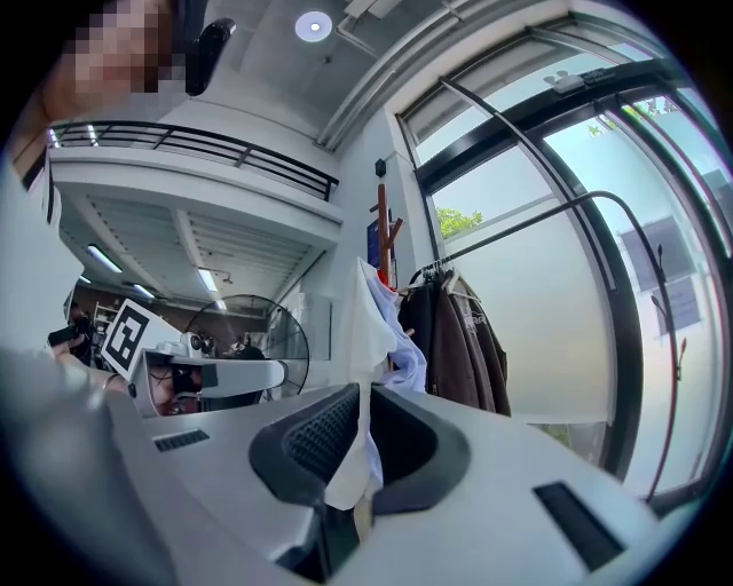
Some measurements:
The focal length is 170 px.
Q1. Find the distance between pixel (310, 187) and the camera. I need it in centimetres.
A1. 219.7 centimetres.

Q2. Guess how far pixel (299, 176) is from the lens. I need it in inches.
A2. 83.2 inches.

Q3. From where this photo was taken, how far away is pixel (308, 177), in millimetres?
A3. 2205 millimetres.

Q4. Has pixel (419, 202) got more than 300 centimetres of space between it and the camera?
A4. No.

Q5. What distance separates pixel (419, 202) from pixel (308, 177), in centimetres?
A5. 187.4 centimetres.

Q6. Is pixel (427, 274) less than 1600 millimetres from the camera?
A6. Yes.

